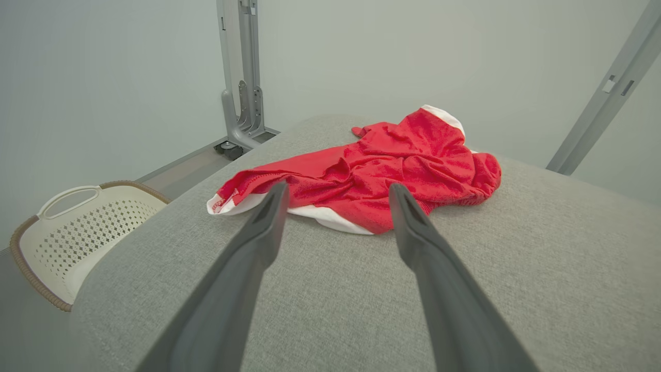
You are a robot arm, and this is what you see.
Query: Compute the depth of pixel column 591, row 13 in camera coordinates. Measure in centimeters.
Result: 48.6 cm
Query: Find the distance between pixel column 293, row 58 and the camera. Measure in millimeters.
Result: 838 mm
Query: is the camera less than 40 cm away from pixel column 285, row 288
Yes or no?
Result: yes
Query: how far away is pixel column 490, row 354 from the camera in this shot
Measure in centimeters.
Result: 5.2 cm
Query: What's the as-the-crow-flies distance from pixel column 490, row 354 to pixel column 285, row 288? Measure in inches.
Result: 6.9 in
